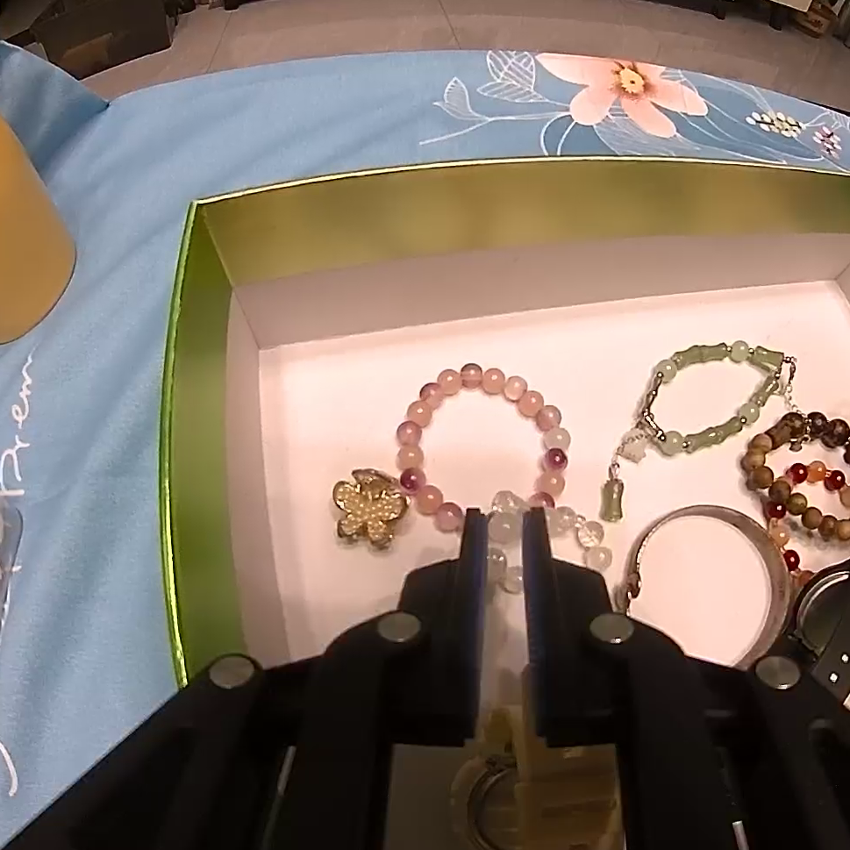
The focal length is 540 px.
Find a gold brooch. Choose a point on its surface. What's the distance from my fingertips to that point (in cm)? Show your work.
Where the fingertips would meet: at (500, 527), depth ~ 13.1 cm
Gold brooch: at (372, 501), depth ~ 14.5 cm
Ahead = object depth - fingertip depth = 14.5 - 13.1 = 1.4 cm
Right of the fingertips ~ -3.6 cm
Down from the fingertips ~ -0.3 cm
Straight-line distance = sqrt(ahead**2 + right**2 + down**2) = sqrt(1.4**2 + (-3.6)**2 + (-0.3)**2) = 3.9 cm
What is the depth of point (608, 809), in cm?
7.7
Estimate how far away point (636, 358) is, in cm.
19.5
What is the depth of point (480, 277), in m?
0.172
